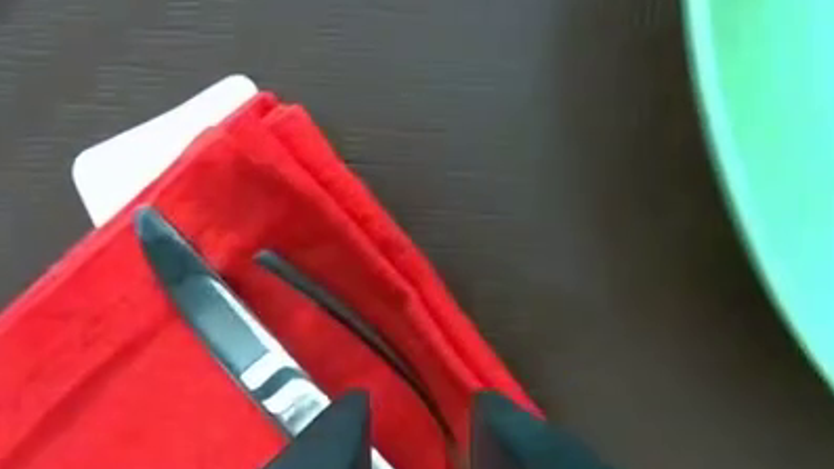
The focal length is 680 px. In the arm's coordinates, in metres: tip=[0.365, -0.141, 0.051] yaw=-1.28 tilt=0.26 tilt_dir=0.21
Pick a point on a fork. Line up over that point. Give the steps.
Fork: pixel (343, 324)
Spot straight below the gripper: (410, 382)
Gap right in the image ≈ -0.014 m
Gap up in the image ≈ 0.013 m
Image right, in the arm's axes = (cos(yaw), sin(yaw)) = (cos(-1.28), sin(-1.28)) = (0.287, -0.958)
Image up, in the arm's axes = (-sin(yaw), cos(yaw)) = (0.958, 0.287)
Move = gap right · image right + gap up · image up = -0.014 · (0.287, -0.958) + 0.013 · (0.958, 0.287) = (0.008, 0.017) m
New position = tip + move = (0.365, -0.141) + (0.008, 0.017) = (0.373, -0.124) m
Length of the move = √(0.008² + 0.017²) = 0.019 m
Lined up before moving (within 0.02 m)? 0.019 < 0.02, so yes
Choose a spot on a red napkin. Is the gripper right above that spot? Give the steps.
Red napkin: pixel (91, 409)
Spot straight below the gripper: (410, 382)
Gap right in the image ≈ -0.071 m
Gap up in the image ≈ -0.007 m
Image right, in the arm's axes = (cos(yaw), sin(yaw)) = (cos(-1.28), sin(-1.28)) = (0.287, -0.958)
Image up, in the arm's axes = (-sin(yaw), cos(yaw)) = (0.958, 0.287)
Move = gap right · image right + gap up · image up = -0.071 · (0.287, -0.958) + (-0.007) · (0.958, 0.287) = (-0.027, 0.066) m
New position = tip + move = (0.365, -0.141) + (-0.027, 0.066) = (0.338, -0.075) m
Length of the move = √((-0.027)² + 0.066²) = 0.071 m
Lined up (within 0.02 m)? 0.071 ≥ 0.02, so no
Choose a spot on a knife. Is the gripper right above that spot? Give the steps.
Knife: pixel (225, 324)
Spot straight below the gripper: (410, 382)
Gap right in the image ≈ -0.039 m
Gap up in the image ≈ 0.013 m
Image right, in the arm's axes = (cos(yaw), sin(yaw)) = (cos(-1.28), sin(-1.28)) = (0.287, -0.958)
Image up, in the arm's axes = (-sin(yaw), cos(yaw)) = (0.958, 0.287)
Move = gap right · image right + gap up · image up = -0.039 · (0.287, -0.958) + 0.013 · (0.958, 0.287) = (0.001, 0.041) m
New position = tip + move = (0.365, -0.141) + (0.001, 0.041) = (0.366, -0.100) m
Length of the move = √(0.001² + 0.041²) = 0.041 m
Lined up (within 0.02 m)? 0.041 ≥ 0.02, so no
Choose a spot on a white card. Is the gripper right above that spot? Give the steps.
White card: pixel (162, 135)
Spot straight below the gripper: (410, 382)
Gap right in the image ≈ -0.056 m
Gap up in the image ≈ 0.054 m
Image right, in the arm's axes = (cos(yaw), sin(yaw)) = (cos(-1.28), sin(-1.28)) = (0.287, -0.958)
Image up, in the arm's axes = (-sin(yaw), cos(yaw)) = (0.958, 0.287)
Move = gap right · image right + gap up · image up = -0.056 · (0.287, -0.958) + 0.054 · (0.958, 0.287) = (0.036, 0.069) m
New position = tip + move = (0.365, -0.141) + (0.036, 0.069) = (0.401, -0.072) m
Length of the move = √(0.036² + 0.069²) = 0.078 m
Lined up (within 0.02 m)? 0.078 ≥ 0.02, so no
